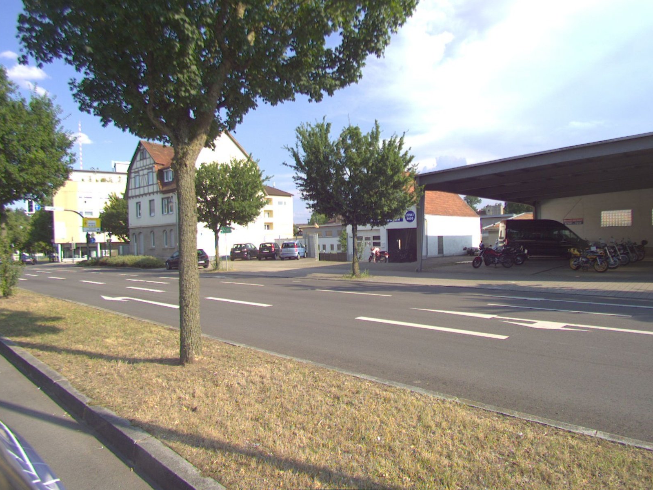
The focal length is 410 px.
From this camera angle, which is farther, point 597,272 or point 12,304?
point 597,272

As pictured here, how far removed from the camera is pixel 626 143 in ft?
48.2

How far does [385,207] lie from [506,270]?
23.2ft

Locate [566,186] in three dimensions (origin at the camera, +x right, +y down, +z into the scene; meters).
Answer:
(15.89, -3.74, 26.38)

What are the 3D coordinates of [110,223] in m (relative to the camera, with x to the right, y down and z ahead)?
(-25.82, -2.47, 49.77)

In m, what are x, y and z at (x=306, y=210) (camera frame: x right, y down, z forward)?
(-1.04, -1.78, 21.34)

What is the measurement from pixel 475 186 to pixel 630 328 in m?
16.7

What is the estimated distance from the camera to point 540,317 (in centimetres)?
809

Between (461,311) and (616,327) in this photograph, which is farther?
(461,311)

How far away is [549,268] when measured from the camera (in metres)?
20.6

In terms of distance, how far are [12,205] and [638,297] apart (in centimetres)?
1752

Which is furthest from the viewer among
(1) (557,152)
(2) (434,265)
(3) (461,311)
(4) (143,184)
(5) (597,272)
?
(4) (143,184)

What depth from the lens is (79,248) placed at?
70.0 meters

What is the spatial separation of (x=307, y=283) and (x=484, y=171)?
938 centimetres

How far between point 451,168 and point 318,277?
8.19 m

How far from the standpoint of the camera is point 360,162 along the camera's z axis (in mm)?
17592

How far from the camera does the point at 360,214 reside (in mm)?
18350

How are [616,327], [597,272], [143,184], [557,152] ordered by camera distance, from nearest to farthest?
1. [616,327]
2. [557,152]
3. [597,272]
4. [143,184]

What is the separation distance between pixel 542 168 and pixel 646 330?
15.5 m

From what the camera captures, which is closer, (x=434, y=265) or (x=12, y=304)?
(x=12, y=304)

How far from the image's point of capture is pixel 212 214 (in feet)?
88.1

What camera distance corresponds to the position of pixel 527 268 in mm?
21113

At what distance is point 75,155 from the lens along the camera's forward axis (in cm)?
1305
